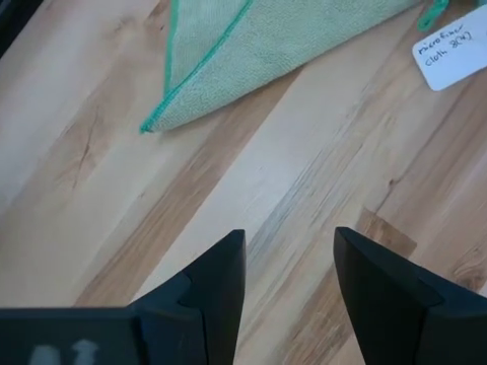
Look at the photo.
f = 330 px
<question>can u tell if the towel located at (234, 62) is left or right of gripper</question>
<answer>Left.</answer>
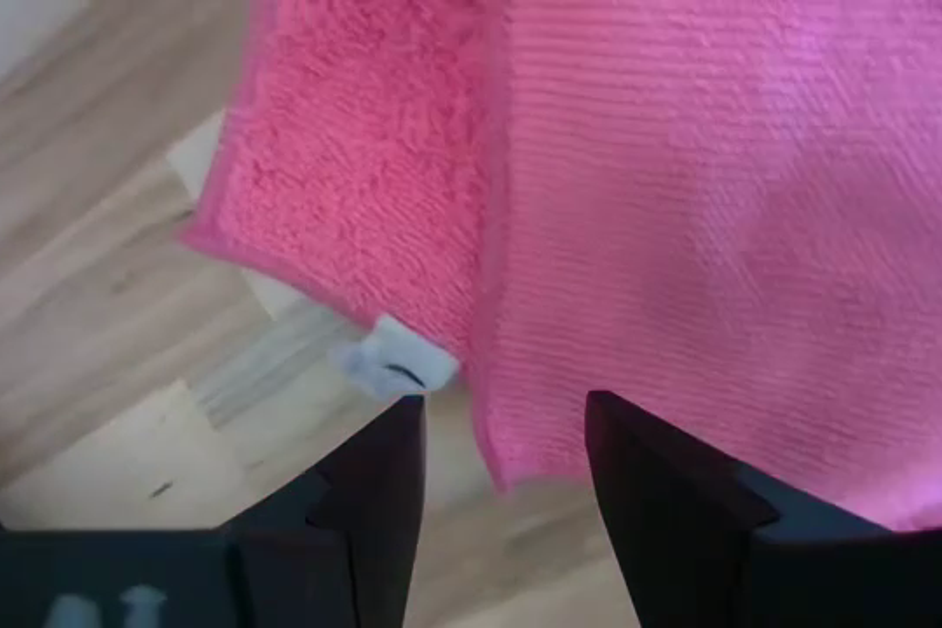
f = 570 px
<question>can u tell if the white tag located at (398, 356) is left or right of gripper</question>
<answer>Left.</answer>
